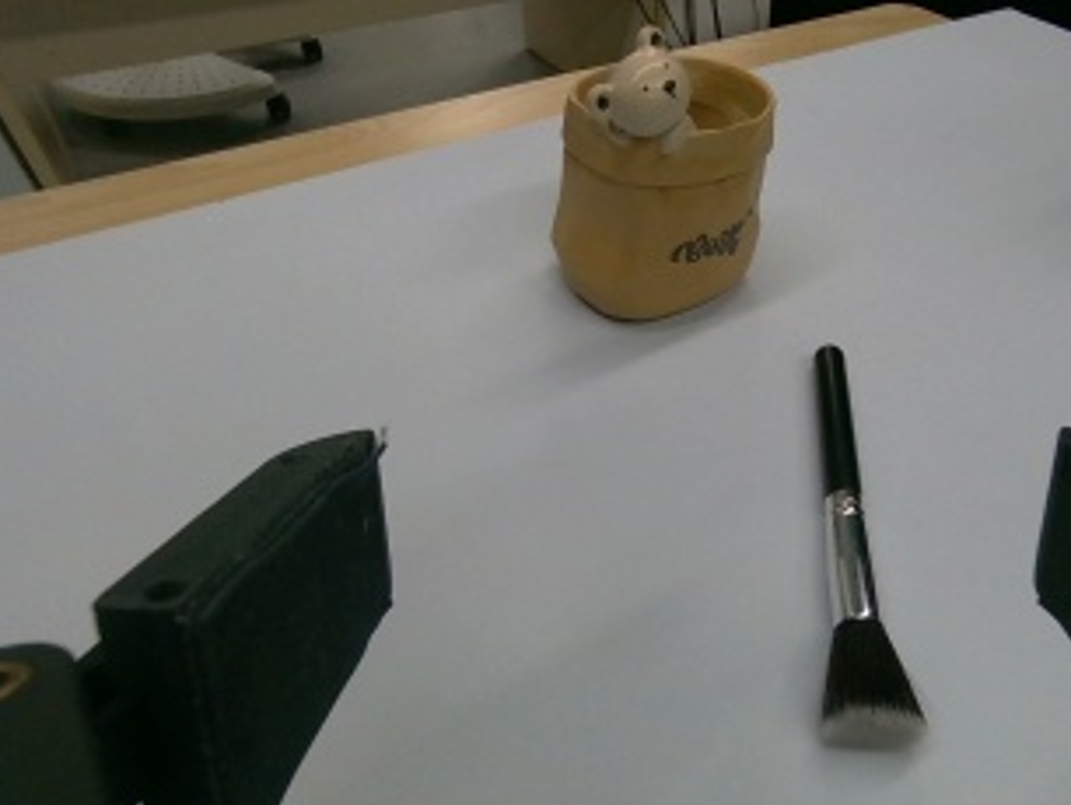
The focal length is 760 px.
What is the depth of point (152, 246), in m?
0.332
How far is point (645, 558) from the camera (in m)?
0.229
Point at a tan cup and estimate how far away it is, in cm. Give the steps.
Position in the image: (656, 225)
Opposite edges: (562, 179), (757, 196)
Span in pixels = sqrt((757 - 562)^2 + (196 - 179)^2) = 196 px
True span: about 7.4 cm
Distance from the camera = focal length * true span / span in pixels = 760 * 7.4 / 196 = 28.7 cm
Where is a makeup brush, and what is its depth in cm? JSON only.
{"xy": [873, 708], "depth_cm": 18.2}
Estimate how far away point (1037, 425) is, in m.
0.275
